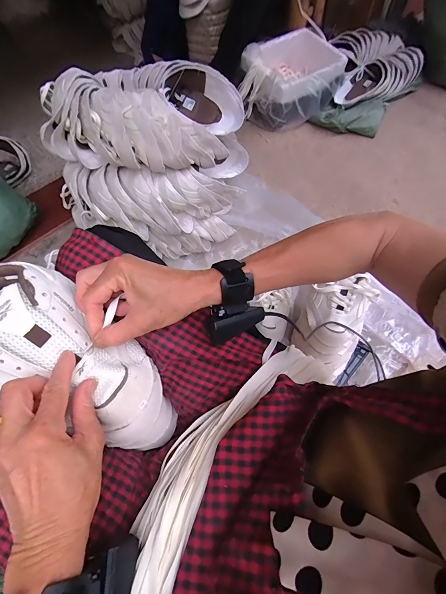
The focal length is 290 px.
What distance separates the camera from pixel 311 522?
18.0 centimetres

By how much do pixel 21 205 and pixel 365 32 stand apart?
4.585ft

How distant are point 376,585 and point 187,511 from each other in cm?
16.3

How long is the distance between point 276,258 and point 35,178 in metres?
1.07

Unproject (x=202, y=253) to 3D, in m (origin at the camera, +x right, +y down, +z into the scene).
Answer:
(-0.061, -0.130, 0.873)

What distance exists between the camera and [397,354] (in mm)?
748

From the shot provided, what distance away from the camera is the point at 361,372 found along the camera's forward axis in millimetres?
736

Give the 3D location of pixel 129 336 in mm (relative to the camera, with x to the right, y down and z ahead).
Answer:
(-91, 38, 284)

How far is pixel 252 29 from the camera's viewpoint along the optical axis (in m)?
1.12

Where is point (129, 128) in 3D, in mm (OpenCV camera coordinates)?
(-200, -360, 626)

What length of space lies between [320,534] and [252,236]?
80.2 centimetres

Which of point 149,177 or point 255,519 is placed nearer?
point 255,519

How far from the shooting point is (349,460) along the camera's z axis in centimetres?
20.1

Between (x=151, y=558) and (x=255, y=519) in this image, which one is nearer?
(x=255, y=519)

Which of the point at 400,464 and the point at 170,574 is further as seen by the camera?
the point at 170,574

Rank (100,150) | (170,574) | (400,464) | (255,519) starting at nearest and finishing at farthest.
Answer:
(400,464)
(255,519)
(170,574)
(100,150)

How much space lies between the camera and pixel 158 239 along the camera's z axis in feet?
2.67

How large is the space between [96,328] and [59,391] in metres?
0.07

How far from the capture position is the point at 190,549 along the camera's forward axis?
23.1 cm

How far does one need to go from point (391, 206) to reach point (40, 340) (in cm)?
119.0

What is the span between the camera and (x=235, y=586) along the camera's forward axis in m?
0.19

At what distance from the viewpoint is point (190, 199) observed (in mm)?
738

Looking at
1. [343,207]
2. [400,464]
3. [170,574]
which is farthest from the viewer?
[343,207]
